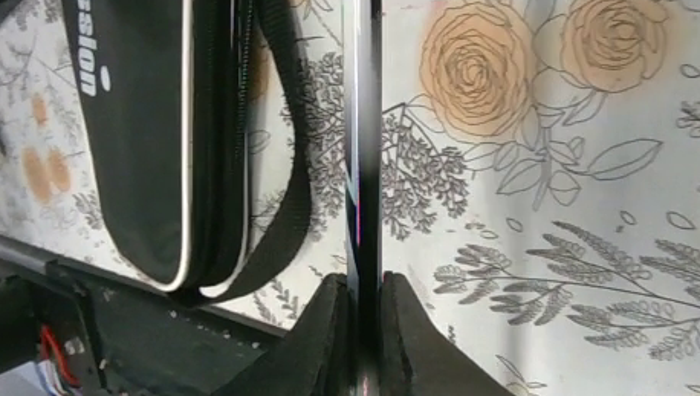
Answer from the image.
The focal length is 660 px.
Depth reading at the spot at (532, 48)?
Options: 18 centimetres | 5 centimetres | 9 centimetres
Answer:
18 centimetres
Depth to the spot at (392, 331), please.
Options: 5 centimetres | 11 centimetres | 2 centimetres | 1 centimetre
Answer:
11 centimetres
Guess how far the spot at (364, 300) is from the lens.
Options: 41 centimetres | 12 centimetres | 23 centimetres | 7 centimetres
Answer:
12 centimetres
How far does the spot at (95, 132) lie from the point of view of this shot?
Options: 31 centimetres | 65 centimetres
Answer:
31 centimetres
